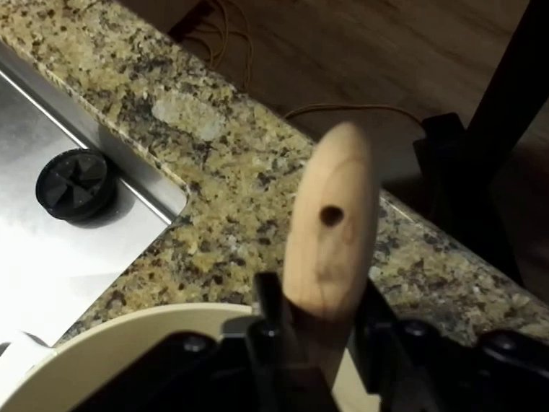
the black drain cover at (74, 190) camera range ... 56 cm.
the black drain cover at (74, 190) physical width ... 8 cm.
